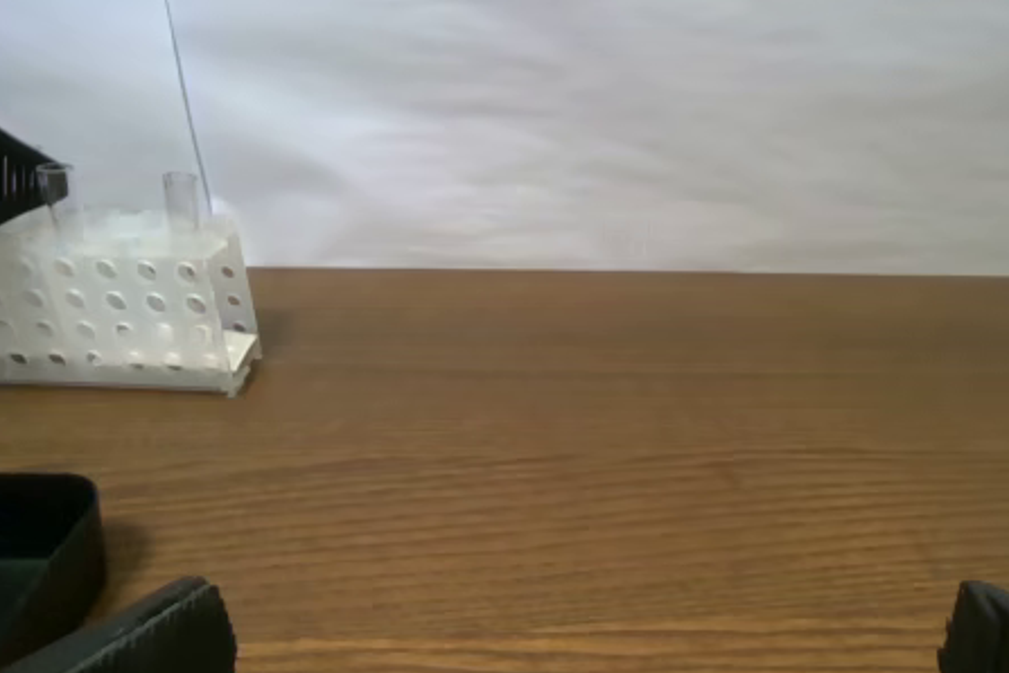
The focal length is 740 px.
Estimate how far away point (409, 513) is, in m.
0.367
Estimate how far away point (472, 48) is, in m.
0.539
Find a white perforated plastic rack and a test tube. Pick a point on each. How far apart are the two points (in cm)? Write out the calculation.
White perforated plastic rack: pixel (116, 308), depth ≈ 41.7 cm
Test tube: pixel (55, 175), depth ≈ 39.3 cm
Offset across the image ≈ 7.1 cm
Depth offset = 41.7 − 39.3 = 2.4 cm
Straight-line distance = √(offset across the image² + depth offset²) = √(7.1² + 2.4²) = 7.5 cm
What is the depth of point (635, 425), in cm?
44.4
